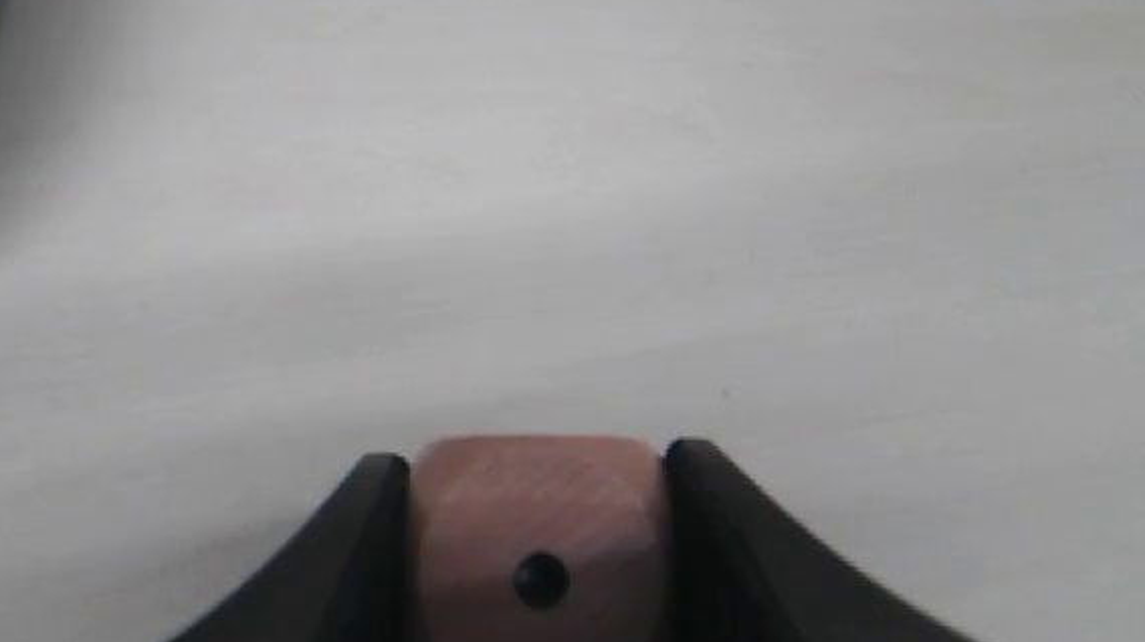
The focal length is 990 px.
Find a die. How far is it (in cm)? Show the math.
Location: (536, 531)
Edges: (410, 581), (669, 581)
Size in pixels = 669 - 410 = 259 px
True size ≈ 2.7 cm
Depth = focal length · true size / size in pixels = 990 · 2.7 / 259 = 10.3 cm
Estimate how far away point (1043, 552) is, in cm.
23.7
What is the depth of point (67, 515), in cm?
20.4
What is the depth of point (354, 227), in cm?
21.0
